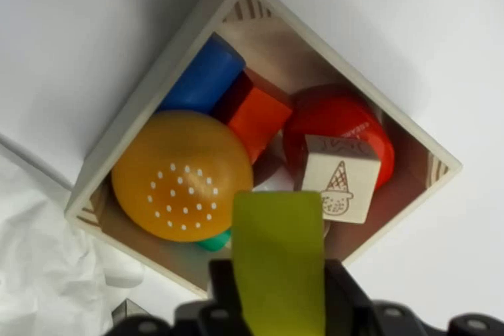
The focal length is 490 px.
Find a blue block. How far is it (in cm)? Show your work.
Pixel: (217, 65)
Edge pixels: (183, 109), (231, 47)
Apparent size = sqrt((231 - 183)**2 + (109 - 47)**2) = 78 px
Actual size ~ 3.6 cm
Distance = focal length * actual size / apparent size = 490 * 3.6 / 78 = 22.6 cm
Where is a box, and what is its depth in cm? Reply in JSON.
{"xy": [87, 207], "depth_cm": 22.5}
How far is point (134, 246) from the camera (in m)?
0.242
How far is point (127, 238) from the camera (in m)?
0.242
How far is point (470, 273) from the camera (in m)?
0.338
